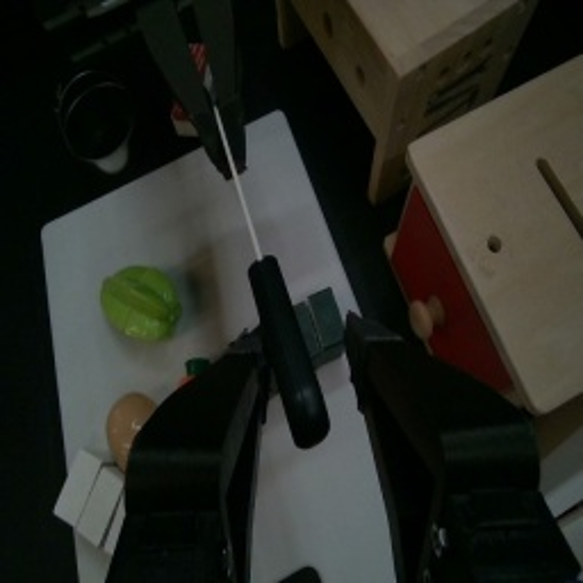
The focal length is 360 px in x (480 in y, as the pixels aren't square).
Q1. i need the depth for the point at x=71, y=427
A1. That's 31.5 cm.

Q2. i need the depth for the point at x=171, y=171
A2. That's 39.1 cm.

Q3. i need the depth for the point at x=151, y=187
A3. That's 38.6 cm.

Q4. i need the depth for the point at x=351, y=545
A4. That's 27.6 cm.

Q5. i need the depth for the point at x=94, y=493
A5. That's 26.1 cm.

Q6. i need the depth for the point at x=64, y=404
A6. That's 32.2 cm.

